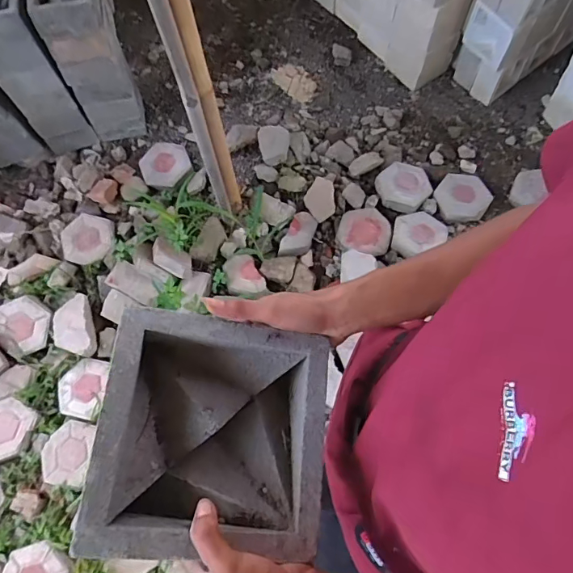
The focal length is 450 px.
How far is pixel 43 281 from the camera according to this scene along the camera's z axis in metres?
1.68

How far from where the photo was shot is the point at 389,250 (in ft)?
5.59

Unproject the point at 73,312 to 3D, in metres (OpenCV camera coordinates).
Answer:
(-0.750, 0.091, 1.594)

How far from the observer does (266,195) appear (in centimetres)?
178.5

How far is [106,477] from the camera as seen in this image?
361mm

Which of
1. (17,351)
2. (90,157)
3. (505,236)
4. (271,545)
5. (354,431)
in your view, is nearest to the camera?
(271,545)

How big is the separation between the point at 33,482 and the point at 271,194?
4.271 feet

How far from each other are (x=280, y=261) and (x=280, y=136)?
1.841ft

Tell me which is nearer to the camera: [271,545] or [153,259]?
[271,545]

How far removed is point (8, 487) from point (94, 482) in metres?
1.41

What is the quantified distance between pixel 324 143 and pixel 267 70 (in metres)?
0.48

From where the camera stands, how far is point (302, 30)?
2.17 metres

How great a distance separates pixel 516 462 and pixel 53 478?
1.60 m

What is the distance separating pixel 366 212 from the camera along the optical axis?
5.815ft

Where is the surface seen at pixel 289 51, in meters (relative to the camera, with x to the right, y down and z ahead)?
(0.015, -1.105, 2.121)

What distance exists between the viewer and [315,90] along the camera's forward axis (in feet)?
6.74

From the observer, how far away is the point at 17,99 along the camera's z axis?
1690mm

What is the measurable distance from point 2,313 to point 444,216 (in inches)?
66.63

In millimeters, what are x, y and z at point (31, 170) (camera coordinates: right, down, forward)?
(-1085, -496, 1926)

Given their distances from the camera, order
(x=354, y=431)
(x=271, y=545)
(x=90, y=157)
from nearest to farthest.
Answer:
1. (x=271, y=545)
2. (x=354, y=431)
3. (x=90, y=157)

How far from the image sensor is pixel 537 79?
211.7cm

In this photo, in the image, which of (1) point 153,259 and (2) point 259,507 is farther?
(1) point 153,259

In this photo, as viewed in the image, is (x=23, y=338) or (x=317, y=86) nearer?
(x=23, y=338)
